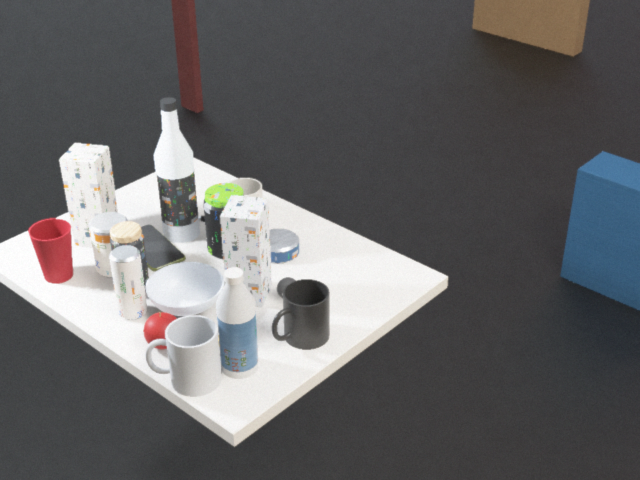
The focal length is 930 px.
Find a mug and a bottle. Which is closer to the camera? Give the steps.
Mug: pixel (190, 362), depth ≈ 147.8 cm
Bottle: pixel (176, 179), depth ≈ 182.6 cm
Compare the depths: 147.8 < 182.6
Answer: mug
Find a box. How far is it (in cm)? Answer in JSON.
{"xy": [248, 243], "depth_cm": 164.6}
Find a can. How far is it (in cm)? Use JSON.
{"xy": [283, 245], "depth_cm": 183.2}
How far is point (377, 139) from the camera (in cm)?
385.5
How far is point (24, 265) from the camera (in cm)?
184.2
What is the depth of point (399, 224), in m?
3.293
